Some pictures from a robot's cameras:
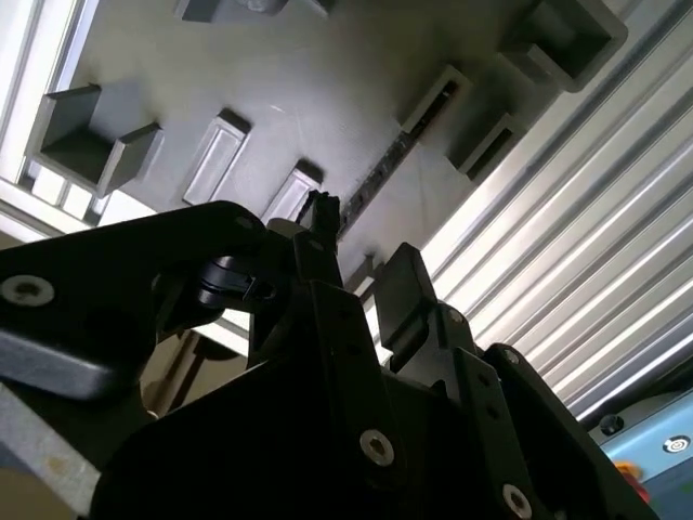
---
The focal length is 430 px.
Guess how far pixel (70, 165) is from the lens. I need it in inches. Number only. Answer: 8.1
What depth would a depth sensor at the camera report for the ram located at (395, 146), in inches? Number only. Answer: 9.0
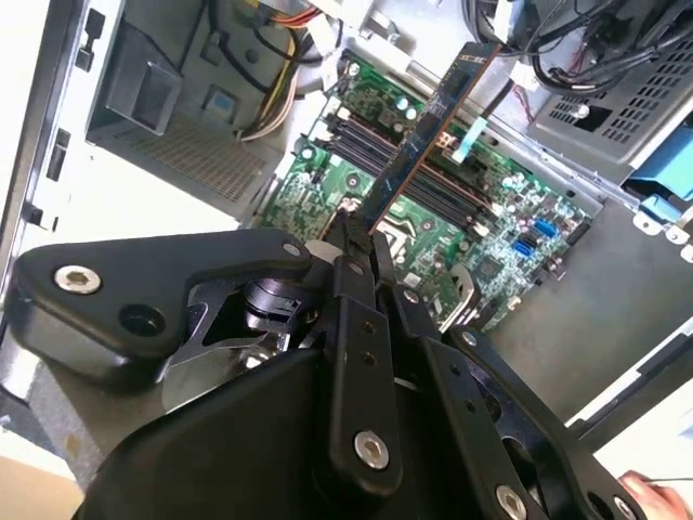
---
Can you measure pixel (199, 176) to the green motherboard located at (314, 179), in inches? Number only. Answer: 4.9
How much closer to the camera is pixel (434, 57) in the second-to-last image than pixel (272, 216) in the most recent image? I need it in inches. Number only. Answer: 6.3
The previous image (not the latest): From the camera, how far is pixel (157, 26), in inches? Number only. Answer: 8.1
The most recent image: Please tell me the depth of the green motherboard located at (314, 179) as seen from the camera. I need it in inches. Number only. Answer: 13.7
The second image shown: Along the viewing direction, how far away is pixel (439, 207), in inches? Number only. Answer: 14.1
